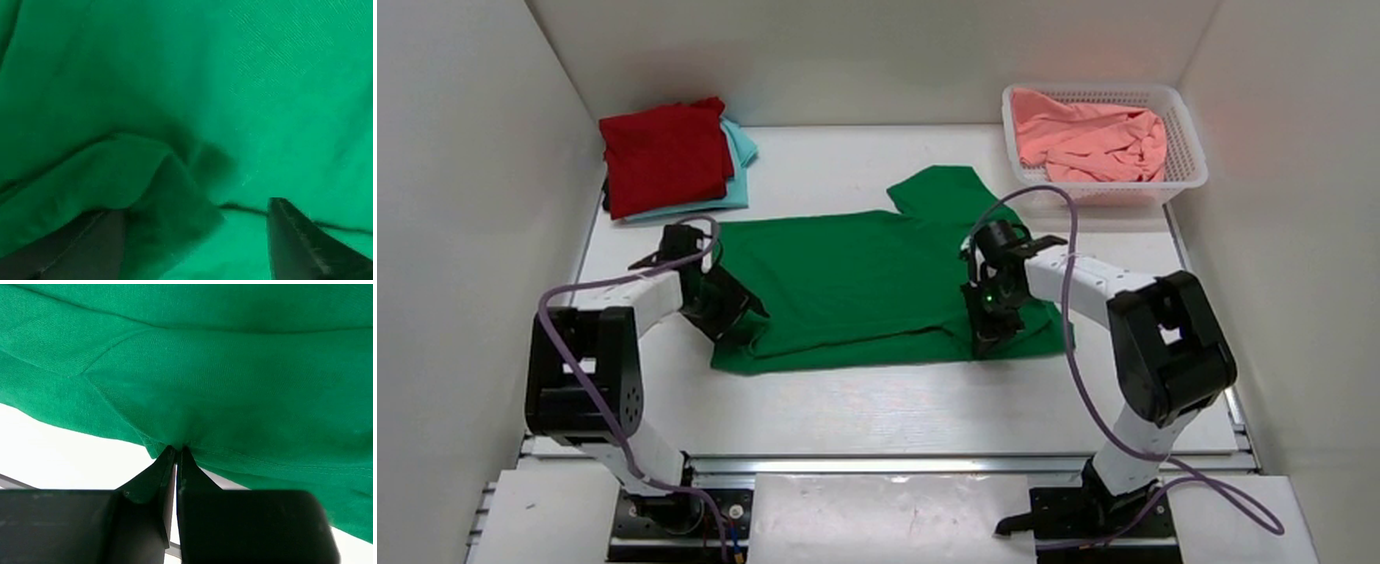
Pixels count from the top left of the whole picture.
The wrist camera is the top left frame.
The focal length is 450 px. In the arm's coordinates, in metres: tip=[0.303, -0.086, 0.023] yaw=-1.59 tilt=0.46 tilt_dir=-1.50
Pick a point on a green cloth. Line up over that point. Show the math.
Green cloth: pixel (311, 25)
Going straight down, the gripper lands at: (194, 206)
Offset right in the image ≈ 0.046 m
Offset up in the image ≈ 0.048 m
Image right, in the arm's axes = (cos(yaw), sin(yaw)) = (cos(-1.59), sin(-1.59)) = (-0.019, -1.000)
Image up, in the arm's axes = (-sin(yaw), cos(yaw)) = (1.000, -0.019)
Move = offset right * image right + offset up * image up = 0.046 * (-0.019, -1.000) + 0.048 * (1.000, -0.019) = (0.047, -0.047) m
New position = tip + move = (0.303, -0.086) + (0.047, -0.047) = (0.350, -0.133) m
Distance to move = sqrt(0.047^2 + (-0.047)^2) = 0.066 m
Lined up to begin with (within 0.02 m)? 0.066 >= 0.02, so no
